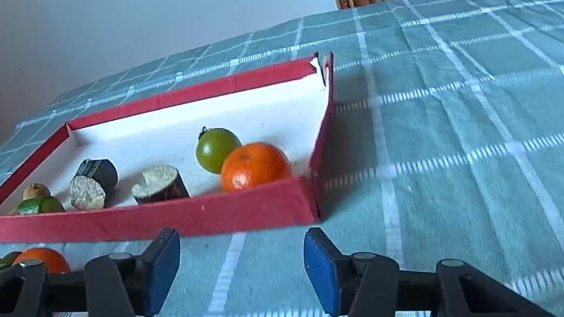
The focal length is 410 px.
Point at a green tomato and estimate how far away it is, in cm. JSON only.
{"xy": [218, 142], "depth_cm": 30.0}
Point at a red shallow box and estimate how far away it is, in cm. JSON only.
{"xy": [283, 103], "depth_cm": 37.9}
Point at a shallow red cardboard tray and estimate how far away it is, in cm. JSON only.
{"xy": [283, 203], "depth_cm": 22.3}
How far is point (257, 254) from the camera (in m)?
0.22
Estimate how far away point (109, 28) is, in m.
0.94
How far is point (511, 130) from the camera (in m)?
0.23
